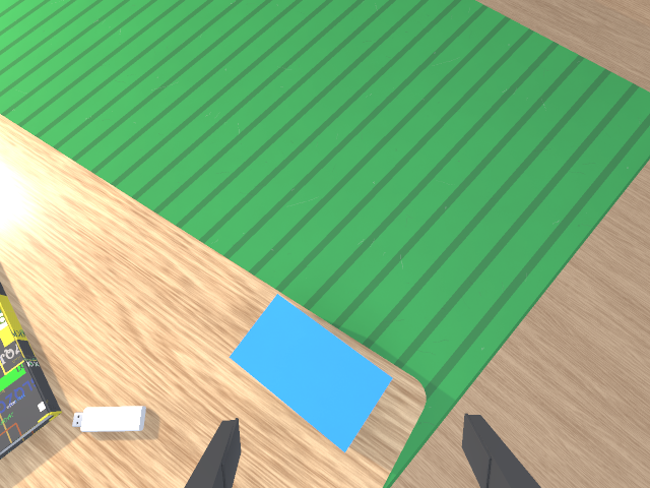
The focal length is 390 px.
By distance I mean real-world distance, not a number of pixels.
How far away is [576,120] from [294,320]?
0.252 meters

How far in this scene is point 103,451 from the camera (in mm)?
236

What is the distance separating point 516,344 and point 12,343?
1024 mm

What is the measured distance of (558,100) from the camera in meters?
0.293

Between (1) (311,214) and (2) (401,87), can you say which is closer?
(1) (311,214)

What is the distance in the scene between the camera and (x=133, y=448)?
23.5 centimetres

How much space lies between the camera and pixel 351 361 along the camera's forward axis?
0.712 ft

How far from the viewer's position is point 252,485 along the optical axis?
0.731 feet

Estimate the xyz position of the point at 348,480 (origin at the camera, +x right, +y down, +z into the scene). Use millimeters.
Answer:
(14, 134, 220)

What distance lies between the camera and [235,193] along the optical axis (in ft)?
0.950

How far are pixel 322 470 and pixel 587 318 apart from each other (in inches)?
40.30

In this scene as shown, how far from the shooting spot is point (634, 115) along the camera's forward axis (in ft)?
0.929

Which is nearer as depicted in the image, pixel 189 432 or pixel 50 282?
pixel 189 432

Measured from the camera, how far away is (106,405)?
245 mm

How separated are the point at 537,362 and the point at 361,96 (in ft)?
3.031

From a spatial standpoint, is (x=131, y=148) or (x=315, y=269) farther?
(x=131, y=148)

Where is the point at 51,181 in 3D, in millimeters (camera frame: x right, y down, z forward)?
(-217, -50, 307)
